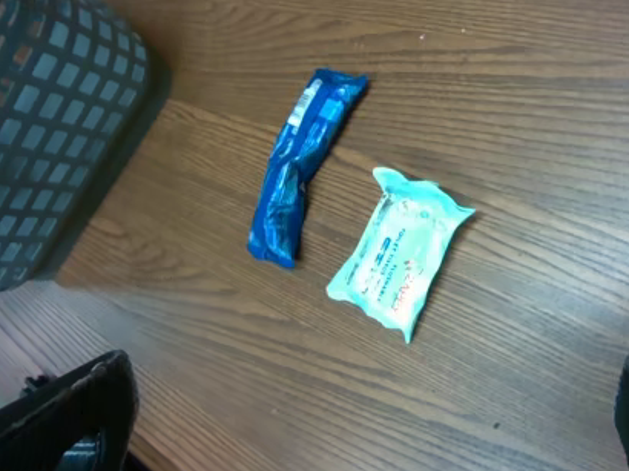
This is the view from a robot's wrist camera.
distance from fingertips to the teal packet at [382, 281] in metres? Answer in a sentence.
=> The separation between the fingertips and the teal packet at [382, 281] measures 0.299 metres.
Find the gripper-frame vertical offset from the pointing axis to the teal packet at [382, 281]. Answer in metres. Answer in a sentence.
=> The up/down move of the end effector in its own frame that lines it up with the teal packet at [382, 281] is 0.152 metres down.
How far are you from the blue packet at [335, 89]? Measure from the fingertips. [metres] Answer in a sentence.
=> The distance from the fingertips to the blue packet at [335, 89] is 0.377 metres.
